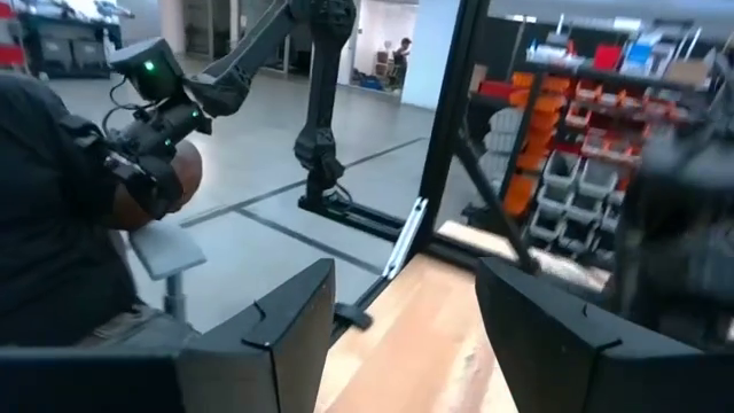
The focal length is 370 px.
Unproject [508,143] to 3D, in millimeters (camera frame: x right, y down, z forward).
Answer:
(941, -431, 2479)

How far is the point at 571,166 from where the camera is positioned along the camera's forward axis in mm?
2035

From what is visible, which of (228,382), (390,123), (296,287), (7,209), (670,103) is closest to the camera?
(228,382)

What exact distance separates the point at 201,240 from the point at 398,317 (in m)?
1.95

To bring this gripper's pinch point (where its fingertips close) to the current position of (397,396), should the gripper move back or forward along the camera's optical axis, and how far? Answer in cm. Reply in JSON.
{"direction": "forward", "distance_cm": 30.1}

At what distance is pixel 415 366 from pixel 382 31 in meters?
5.54

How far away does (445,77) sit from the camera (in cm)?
57.8

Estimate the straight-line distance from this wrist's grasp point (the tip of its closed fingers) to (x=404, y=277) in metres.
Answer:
0.53

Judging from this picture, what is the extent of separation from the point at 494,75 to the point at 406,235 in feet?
12.62

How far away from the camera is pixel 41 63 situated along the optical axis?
13.948ft

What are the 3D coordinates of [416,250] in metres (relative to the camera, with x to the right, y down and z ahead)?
(0.090, 0.079, 0.691)

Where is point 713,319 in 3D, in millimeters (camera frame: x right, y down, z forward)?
(229, 74, 243)

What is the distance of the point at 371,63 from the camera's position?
549.2 cm

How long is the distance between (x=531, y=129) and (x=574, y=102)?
16.23 inches

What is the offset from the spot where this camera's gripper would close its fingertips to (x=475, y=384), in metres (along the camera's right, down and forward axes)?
(0.117, 0.193, 0.330)

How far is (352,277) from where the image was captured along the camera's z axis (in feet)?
6.83

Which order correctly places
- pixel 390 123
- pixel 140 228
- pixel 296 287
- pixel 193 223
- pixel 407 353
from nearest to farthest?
pixel 296 287 → pixel 407 353 → pixel 140 228 → pixel 193 223 → pixel 390 123

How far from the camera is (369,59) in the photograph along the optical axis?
5461mm

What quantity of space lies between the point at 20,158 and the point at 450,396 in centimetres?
69.4

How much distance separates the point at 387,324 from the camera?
1.691 ft

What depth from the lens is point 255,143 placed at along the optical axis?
3967 mm

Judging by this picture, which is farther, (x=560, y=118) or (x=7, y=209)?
(x=560, y=118)

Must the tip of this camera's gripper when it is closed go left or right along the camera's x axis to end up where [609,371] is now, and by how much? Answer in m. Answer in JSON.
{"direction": "right", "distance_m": 0.025}

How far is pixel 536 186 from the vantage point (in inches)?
96.34

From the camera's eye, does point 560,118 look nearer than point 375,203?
Yes

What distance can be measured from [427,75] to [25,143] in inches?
207.56
